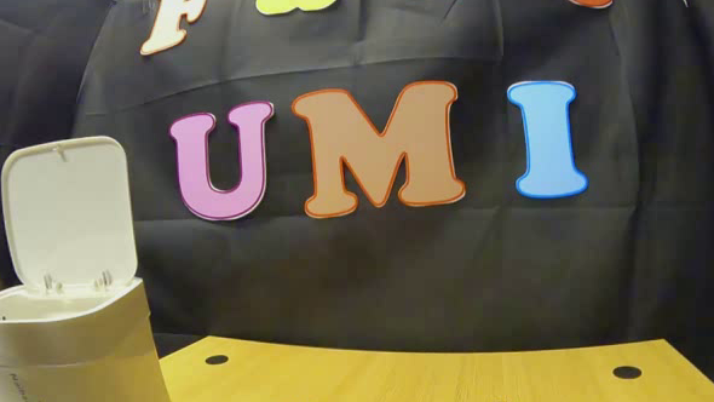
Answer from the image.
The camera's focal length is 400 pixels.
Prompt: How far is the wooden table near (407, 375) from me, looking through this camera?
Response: 0.650 m

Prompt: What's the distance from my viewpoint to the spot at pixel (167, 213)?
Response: 0.962 m

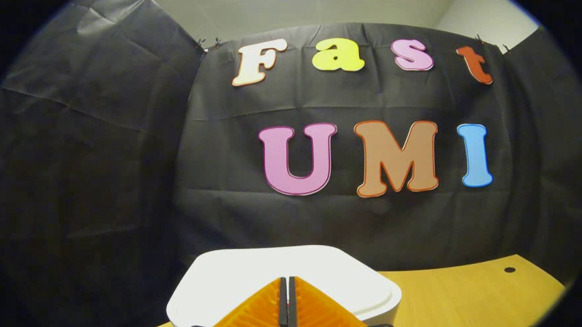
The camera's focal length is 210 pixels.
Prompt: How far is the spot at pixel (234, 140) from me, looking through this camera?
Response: 0.863 m

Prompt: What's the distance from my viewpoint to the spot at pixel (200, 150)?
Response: 0.893 m

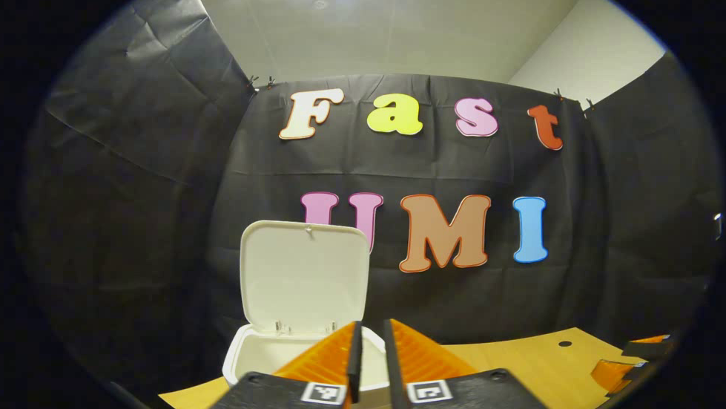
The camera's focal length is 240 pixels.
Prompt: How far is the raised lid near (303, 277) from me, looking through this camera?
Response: 0.330 m

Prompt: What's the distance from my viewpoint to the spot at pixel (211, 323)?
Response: 0.769 m

